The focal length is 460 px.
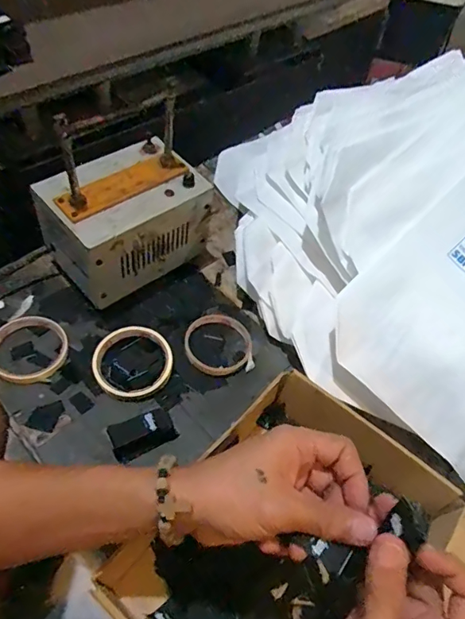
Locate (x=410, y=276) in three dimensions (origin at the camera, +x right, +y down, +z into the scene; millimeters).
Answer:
(203, -37, 523)

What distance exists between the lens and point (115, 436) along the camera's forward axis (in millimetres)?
456

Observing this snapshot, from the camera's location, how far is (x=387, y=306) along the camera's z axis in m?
0.506

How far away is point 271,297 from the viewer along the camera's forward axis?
573 millimetres

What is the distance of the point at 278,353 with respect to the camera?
575 millimetres

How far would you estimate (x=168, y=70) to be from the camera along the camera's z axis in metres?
0.690

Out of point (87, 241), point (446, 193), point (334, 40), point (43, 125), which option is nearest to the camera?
point (87, 241)

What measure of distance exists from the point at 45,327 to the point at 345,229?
372mm

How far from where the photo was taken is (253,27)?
75.4 centimetres

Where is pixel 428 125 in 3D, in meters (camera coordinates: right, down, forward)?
(0.249, -0.233, 0.596)

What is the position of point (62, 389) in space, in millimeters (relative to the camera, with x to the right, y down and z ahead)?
(-191, 91, 508)

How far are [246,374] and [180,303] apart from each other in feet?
0.421

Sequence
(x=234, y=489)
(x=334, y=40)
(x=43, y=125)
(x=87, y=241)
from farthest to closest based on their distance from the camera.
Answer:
(x=334, y=40) → (x=43, y=125) → (x=87, y=241) → (x=234, y=489)

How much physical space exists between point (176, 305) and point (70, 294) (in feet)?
0.447

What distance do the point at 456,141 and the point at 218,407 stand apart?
17.57 inches

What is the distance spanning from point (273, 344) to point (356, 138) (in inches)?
10.60

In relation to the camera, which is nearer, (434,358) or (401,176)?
(434,358)

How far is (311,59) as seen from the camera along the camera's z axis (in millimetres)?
881

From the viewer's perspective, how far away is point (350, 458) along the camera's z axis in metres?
0.307

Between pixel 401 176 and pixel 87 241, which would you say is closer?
pixel 87 241

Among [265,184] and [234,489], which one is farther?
[265,184]

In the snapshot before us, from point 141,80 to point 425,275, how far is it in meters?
0.482

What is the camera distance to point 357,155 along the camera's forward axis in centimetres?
55.6
